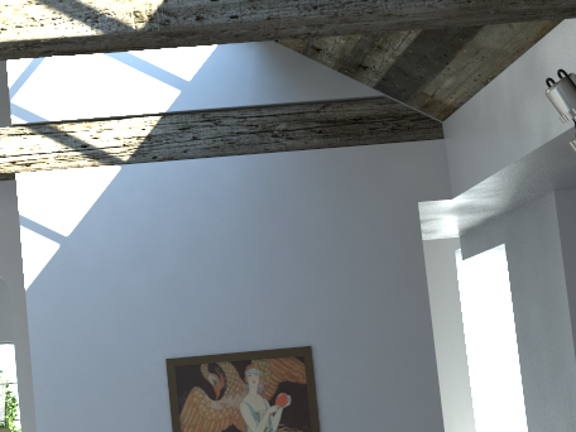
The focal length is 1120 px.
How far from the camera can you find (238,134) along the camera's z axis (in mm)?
5815

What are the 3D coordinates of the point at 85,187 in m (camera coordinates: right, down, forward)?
(-1.02, -0.15, 5.62)

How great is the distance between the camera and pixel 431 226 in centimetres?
687

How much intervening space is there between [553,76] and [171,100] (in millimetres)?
1994

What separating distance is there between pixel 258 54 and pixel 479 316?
5.63 meters

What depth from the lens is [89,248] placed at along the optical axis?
5.57 meters

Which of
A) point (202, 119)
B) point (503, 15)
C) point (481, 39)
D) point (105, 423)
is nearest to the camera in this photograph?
point (503, 15)

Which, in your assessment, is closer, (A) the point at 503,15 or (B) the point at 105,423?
(A) the point at 503,15

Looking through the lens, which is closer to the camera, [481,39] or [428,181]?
[481,39]

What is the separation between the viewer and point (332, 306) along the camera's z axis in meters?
5.72

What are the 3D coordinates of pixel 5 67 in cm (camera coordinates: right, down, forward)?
(-176, -93, 694)

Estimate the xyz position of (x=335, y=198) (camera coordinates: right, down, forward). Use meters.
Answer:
(0.24, -0.08, 5.82)

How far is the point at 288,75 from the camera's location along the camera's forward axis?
232 inches

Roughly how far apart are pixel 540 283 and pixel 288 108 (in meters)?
1.69

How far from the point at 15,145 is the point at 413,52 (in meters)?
2.00

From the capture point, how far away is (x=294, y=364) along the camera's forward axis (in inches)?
222

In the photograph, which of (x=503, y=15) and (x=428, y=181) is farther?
(x=428, y=181)

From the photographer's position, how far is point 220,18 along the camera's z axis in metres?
3.82

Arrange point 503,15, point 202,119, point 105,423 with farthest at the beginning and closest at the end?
point 202,119 > point 105,423 > point 503,15

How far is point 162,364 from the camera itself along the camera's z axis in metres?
5.53

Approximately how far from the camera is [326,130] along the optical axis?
232 inches

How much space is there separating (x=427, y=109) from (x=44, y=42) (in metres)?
2.65

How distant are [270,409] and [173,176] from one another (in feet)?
4.19
